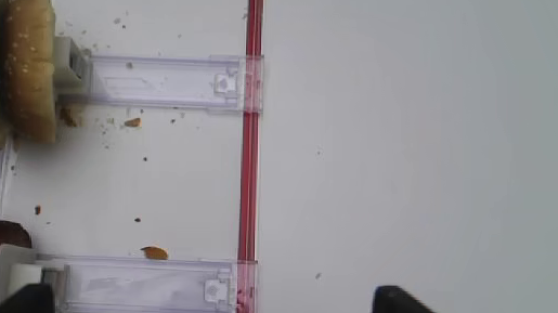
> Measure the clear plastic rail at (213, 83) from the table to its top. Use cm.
approximately 1.6 cm
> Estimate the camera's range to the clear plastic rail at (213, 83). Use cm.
approximately 35.2 cm
